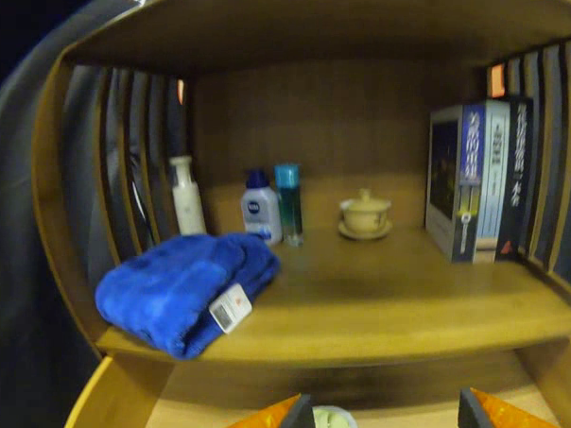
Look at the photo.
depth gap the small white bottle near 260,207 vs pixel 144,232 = 0.085 m
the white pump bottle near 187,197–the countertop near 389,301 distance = 0.382 m
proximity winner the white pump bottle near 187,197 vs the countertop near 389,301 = the countertop
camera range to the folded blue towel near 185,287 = 0.275 m
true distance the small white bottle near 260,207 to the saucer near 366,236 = 0.185 m
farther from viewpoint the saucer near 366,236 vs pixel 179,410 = the saucer near 366,236
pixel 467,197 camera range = 0.354 m
